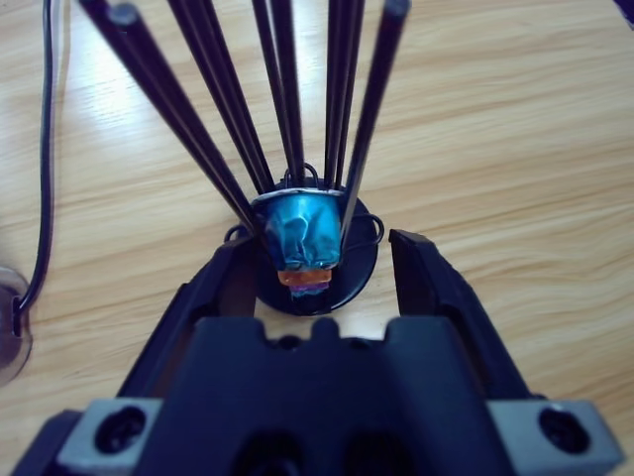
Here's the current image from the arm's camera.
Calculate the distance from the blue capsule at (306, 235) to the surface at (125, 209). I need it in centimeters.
21.1 cm
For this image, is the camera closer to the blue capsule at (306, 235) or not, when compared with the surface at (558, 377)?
yes
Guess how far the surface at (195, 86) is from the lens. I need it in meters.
0.265 m
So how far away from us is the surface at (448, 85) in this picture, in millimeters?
268 mm
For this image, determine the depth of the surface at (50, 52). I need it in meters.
0.268 m
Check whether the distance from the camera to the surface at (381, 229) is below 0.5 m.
yes
